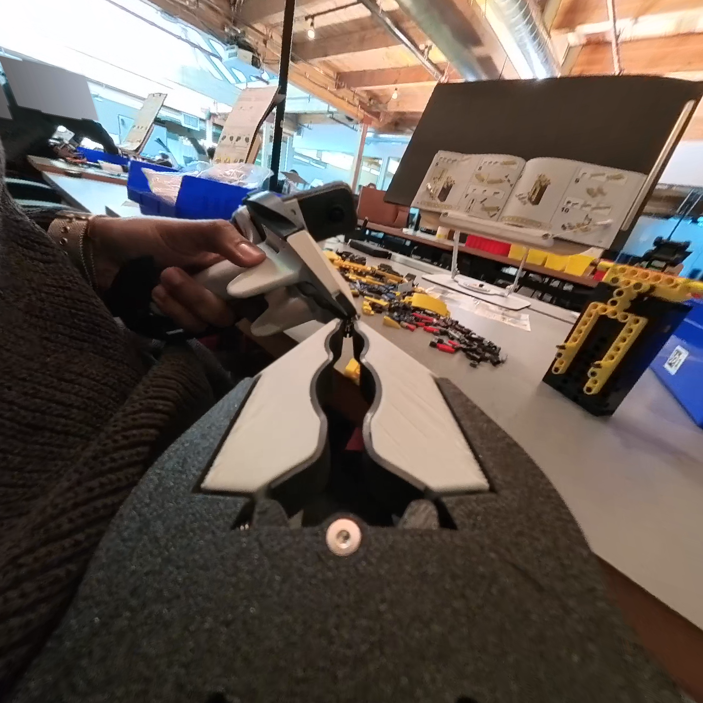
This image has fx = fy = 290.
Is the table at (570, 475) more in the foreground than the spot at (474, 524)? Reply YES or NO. NO
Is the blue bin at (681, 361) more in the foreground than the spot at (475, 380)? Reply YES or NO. NO
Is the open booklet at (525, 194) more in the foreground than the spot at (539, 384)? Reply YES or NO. NO
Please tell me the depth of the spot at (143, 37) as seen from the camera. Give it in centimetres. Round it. around 456 cm
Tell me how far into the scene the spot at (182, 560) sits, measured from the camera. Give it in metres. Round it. around 0.05 m
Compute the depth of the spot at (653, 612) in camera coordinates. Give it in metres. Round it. around 0.13 m
